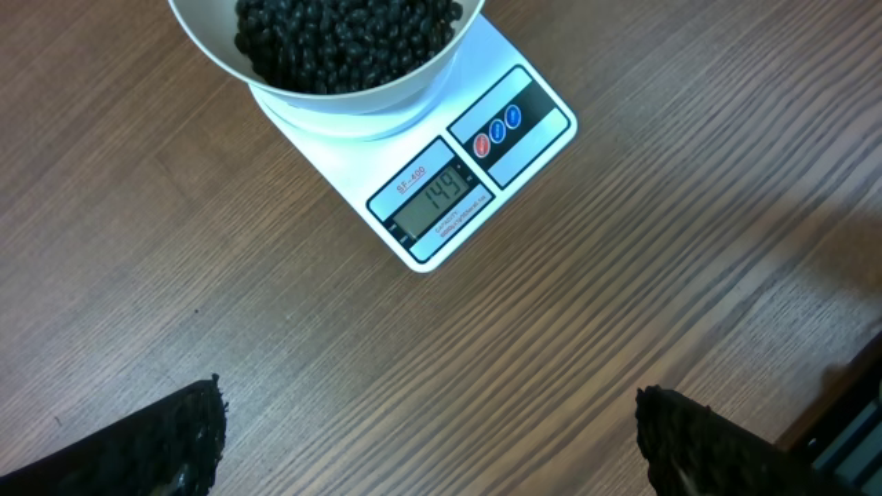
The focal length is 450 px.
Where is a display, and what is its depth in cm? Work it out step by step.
Location: (445, 190)
Edge pixels: (402, 229), (460, 175)
Span in the image = √((460 − 402)² + (229 − 175)²) = 79 px
Actual span ≈ 5.2 cm
Distance from the camera = focal length × actual span / span in the image = 450 × 5.2 / 79 = 29.6 cm
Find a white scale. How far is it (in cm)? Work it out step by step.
Location: (427, 163)
Edge pixels: (335, 186), (499, 33)
Span in the image = √((499 − 335)² + (186 − 33)²) = 224 px
Actual span ≈ 15.0 cm
Distance from the camera = focal length × actual span / span in the image = 450 × 15.0 / 224 = 30.1 cm
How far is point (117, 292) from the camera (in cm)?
30.3
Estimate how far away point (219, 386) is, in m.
0.300
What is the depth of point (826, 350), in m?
0.312
